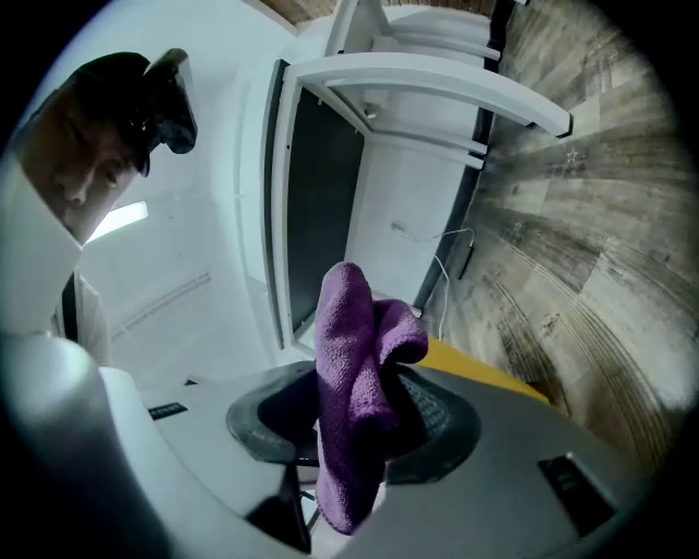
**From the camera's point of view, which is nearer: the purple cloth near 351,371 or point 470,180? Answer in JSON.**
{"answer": "purple cloth near 351,371"}

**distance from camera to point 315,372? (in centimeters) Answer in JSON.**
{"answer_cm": 8.6}

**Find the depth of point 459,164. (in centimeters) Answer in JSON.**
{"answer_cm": 75.2}

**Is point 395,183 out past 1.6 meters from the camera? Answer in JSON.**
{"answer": false}

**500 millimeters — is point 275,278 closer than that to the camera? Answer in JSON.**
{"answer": false}

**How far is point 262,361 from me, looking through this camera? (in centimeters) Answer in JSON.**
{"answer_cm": 298.1}

